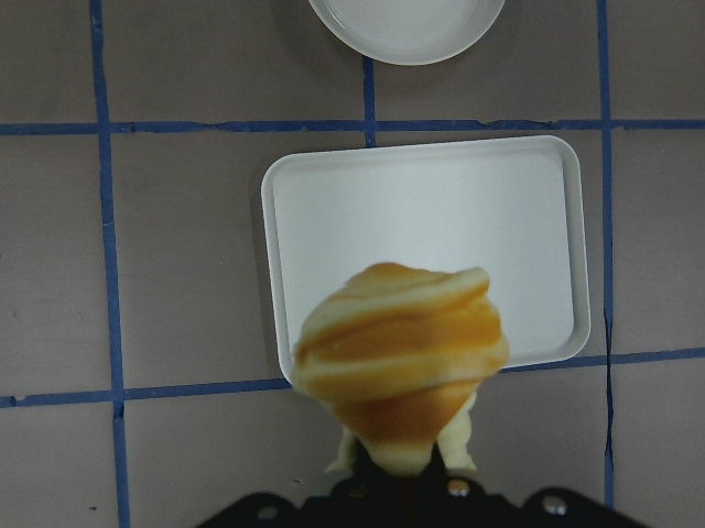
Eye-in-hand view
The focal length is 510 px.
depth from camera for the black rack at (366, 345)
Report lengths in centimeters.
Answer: black rack not found
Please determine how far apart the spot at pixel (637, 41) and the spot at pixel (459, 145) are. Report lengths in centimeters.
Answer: approximately 21.4 cm
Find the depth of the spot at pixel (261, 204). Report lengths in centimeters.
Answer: approximately 47.1 cm
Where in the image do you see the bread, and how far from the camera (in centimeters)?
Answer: (397, 353), 11.9 cm
